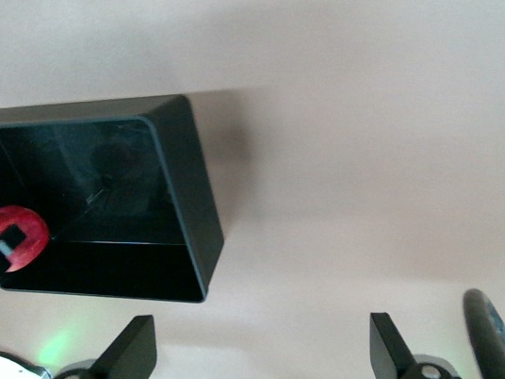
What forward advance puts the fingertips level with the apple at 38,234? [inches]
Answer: ~12.4 inches.
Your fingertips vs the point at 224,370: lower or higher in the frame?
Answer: Higher.
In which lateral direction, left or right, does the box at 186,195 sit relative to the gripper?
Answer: Left.
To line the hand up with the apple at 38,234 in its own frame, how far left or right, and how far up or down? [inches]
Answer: Left by 12.4 inches and down by 1.6 inches.
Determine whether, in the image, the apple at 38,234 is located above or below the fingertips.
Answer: Above.
